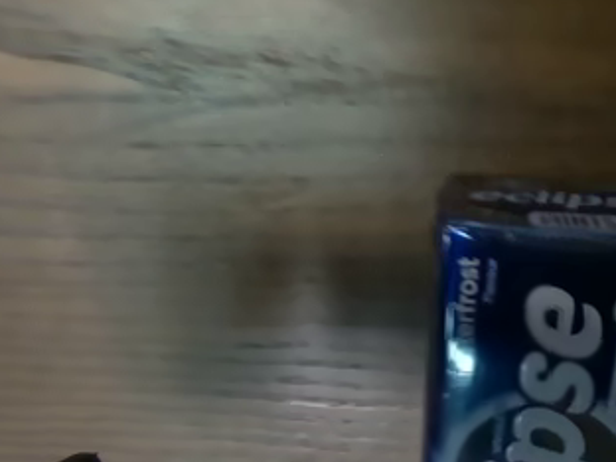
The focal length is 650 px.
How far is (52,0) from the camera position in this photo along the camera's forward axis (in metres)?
0.112

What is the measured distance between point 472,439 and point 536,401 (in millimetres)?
11

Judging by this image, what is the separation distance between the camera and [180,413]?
0.435 feet

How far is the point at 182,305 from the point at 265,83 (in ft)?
0.144

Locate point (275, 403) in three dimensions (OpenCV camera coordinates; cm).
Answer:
(-0.6, 3.4, 12.7)

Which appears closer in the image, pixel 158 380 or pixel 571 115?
pixel 571 115

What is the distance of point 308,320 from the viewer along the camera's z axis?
0.120 m

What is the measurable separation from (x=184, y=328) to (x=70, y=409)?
32mm

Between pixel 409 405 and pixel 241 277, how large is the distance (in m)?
0.040

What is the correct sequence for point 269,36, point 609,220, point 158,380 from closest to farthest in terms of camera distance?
point 609,220
point 269,36
point 158,380

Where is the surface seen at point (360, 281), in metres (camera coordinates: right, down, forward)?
(0.010, 0.009, 0.115)

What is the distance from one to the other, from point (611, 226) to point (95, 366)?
0.327 feet

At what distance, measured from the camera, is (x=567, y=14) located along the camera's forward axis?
0.094m

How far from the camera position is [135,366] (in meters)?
0.131

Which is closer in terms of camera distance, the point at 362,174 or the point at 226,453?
the point at 362,174

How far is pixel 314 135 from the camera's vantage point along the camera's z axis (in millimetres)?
109

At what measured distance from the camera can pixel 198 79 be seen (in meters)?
0.111

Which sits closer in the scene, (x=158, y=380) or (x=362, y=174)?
(x=362, y=174)

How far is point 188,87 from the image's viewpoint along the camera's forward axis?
0.112 m

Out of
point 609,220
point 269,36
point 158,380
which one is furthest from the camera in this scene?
point 158,380

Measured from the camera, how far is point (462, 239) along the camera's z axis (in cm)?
8.5

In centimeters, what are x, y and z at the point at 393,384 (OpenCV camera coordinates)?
(1.6, 2.9, 12.0)
